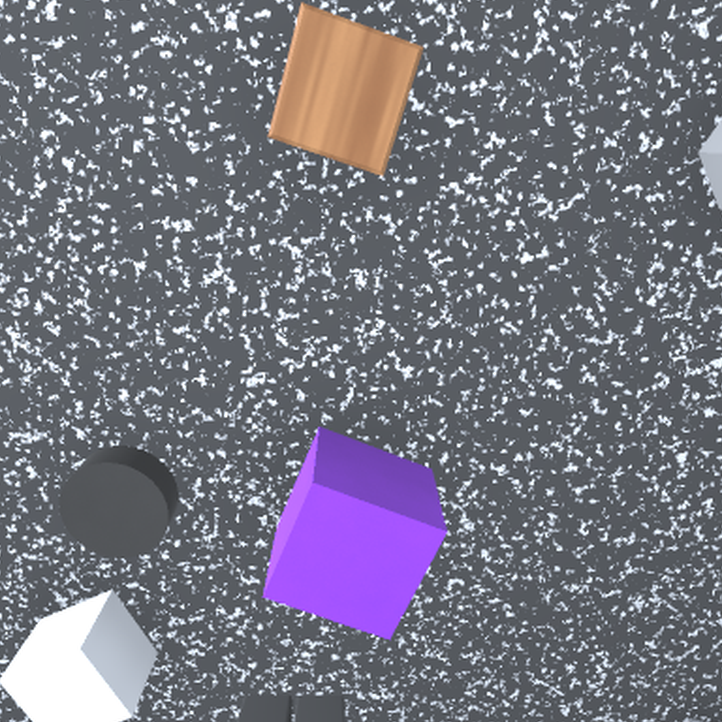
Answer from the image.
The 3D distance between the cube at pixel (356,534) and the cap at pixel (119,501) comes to 10.2 cm.
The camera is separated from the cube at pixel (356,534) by 23.6 cm.
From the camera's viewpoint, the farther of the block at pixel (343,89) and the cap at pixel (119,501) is the cap.
